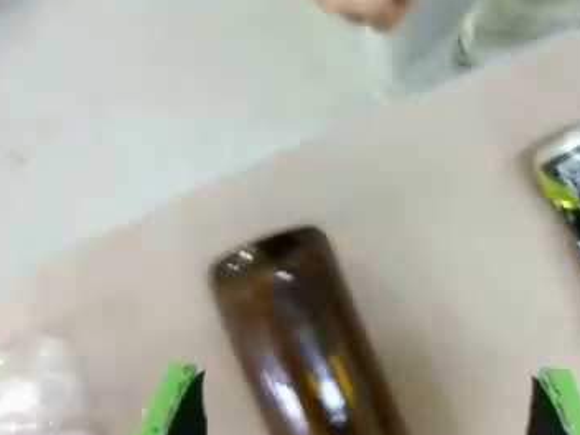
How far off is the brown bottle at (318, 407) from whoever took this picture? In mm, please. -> 226 mm
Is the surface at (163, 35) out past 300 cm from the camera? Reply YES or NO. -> NO
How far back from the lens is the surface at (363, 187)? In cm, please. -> 28 cm
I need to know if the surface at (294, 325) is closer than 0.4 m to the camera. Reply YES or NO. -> YES
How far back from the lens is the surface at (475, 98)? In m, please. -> 0.28 m
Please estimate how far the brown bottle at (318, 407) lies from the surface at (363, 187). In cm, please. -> 11 cm
